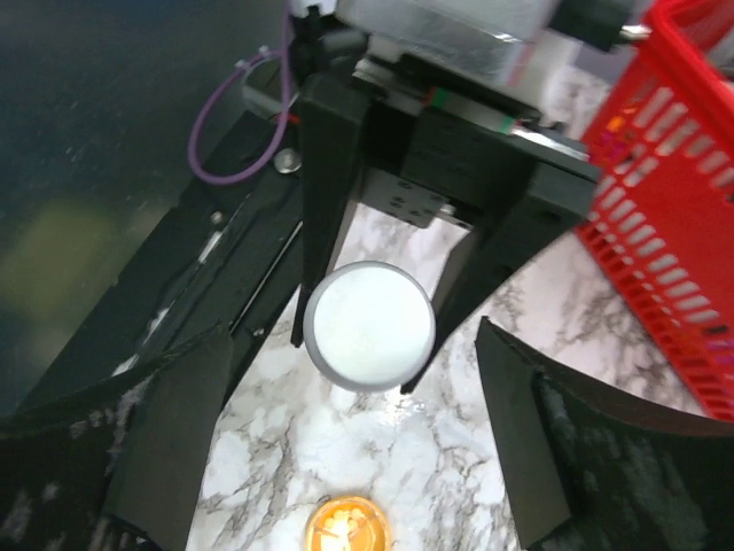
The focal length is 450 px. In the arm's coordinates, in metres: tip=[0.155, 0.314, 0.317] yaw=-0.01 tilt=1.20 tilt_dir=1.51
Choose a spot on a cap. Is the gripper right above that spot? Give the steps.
Cap: at (367, 324)
Where the gripper would land: (351, 337)
Gap right in the image ≈ 0.005 m
Gap up in the image ≈ 0.003 m
Image right, in the arm's axes = (cos(yaw), sin(yaw)) = (cos(-0.01), sin(-0.01)) = (1.000, -0.010)
Image up, in the arm's axes = (-sin(yaw), cos(yaw)) = (0.010, 1.000)
Move = gap right × image right + gap up × image up = 0.005 × (1.000, -0.010) + 0.003 × (0.010, 1.000) = (0.005, 0.003) m
Target = tip + move = (0.155, 0.314) + (0.005, 0.003) = (0.160, 0.317) m
Distance to move = √(0.005² + 0.003²) = 0.006 m
Lined up (within 0.02 m)? 0.006 < 0.02, so yes
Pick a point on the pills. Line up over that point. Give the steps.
Pills: at (344, 528)
Where the gripper would land: (351, 337)
Gap right in the image ≈ 0.026 m
Gap up in the image ≈ -0.114 m
Image right, in the arm's axes = (cos(yaw), sin(yaw)) = (cos(-0.01), sin(-0.01)) = (1.000, -0.010)
Image up, in the arm's axes = (-sin(yaw), cos(yaw)) = (0.010, 1.000)
Move = gap right × image right + gap up × image up = 0.026 × (1.000, -0.010) + (-0.114) × (0.010, 1.000) = (0.025, -0.114) m
Target = tip + move = (0.155, 0.314) + (0.025, -0.114) = (0.180, 0.200) m
Distance to move = √(0.025² + (-0.114)²) = 0.117 m
Lined up before moving (within 0.02 m)? 0.117 ≥ 0.02, so no
